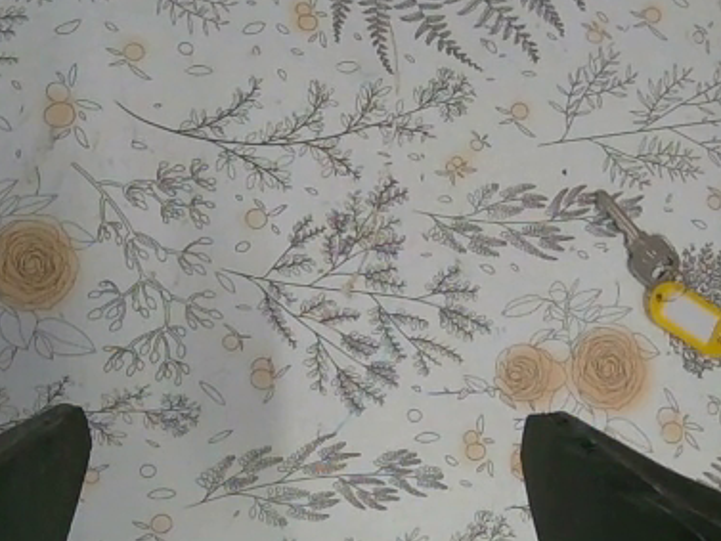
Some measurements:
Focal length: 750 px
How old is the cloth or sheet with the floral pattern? I can't tell its age from the photo.
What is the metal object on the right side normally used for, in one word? Unlocking
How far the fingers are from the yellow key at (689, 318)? 268 millimetres
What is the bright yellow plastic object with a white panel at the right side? A key tag
